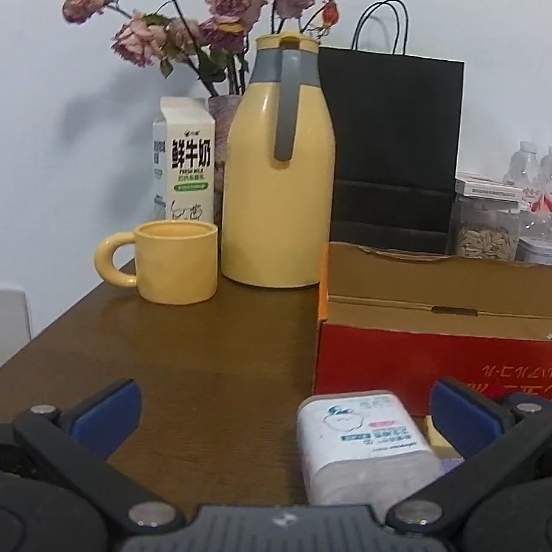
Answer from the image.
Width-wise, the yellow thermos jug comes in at 129 mm.
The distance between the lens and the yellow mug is 471 mm.
